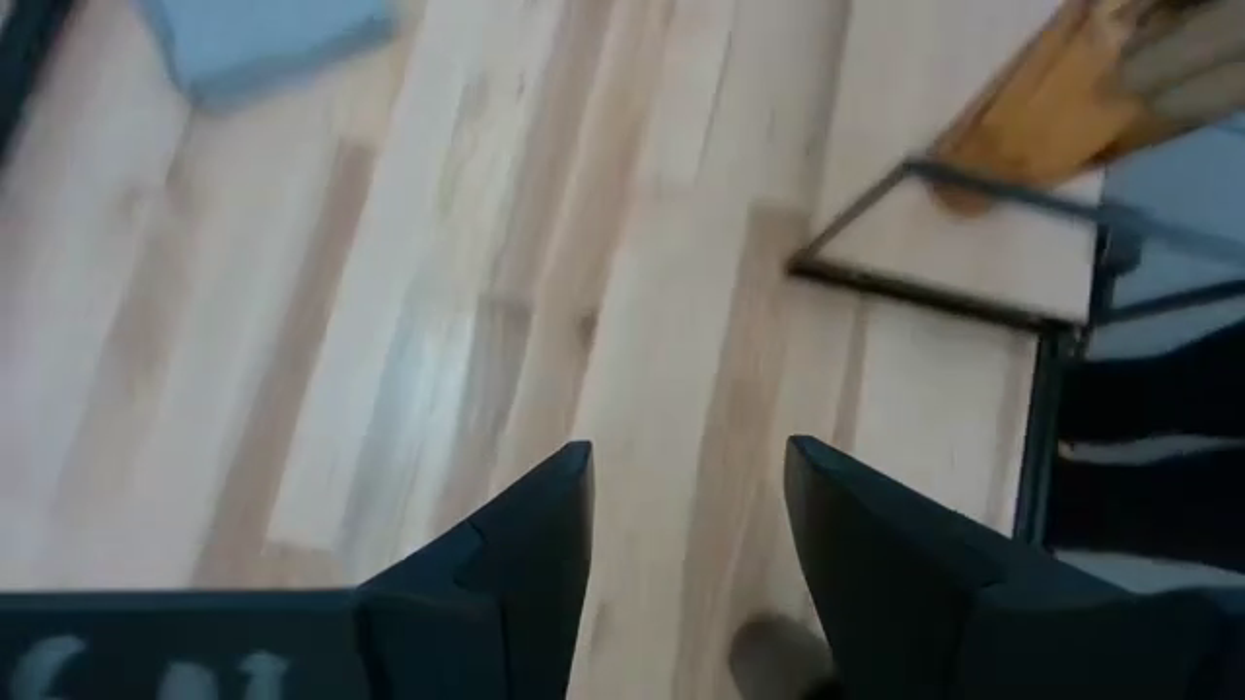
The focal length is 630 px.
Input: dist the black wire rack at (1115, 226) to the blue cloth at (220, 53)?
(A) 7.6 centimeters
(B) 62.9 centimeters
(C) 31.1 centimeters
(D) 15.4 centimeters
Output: (B) 62.9 centimeters
